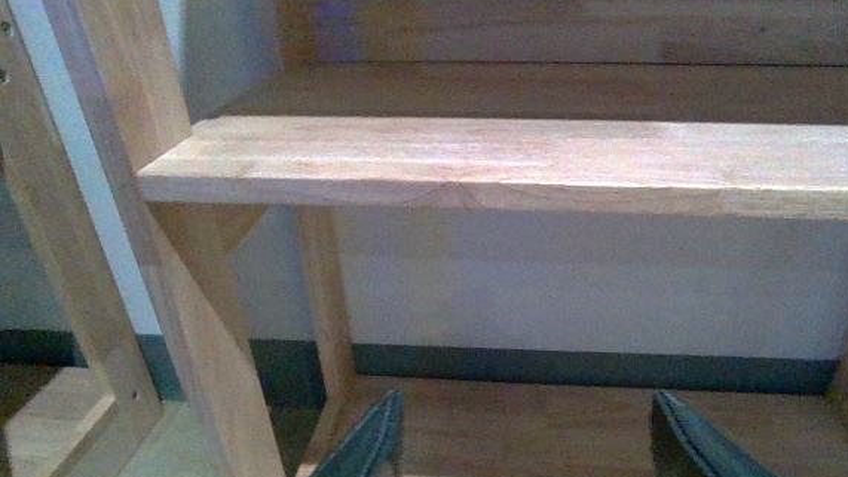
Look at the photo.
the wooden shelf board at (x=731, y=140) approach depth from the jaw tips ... 267 millimetres
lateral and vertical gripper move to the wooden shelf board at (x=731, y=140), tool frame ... right 142 millimetres and down 34 millimetres
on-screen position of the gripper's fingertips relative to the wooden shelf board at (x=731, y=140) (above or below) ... below
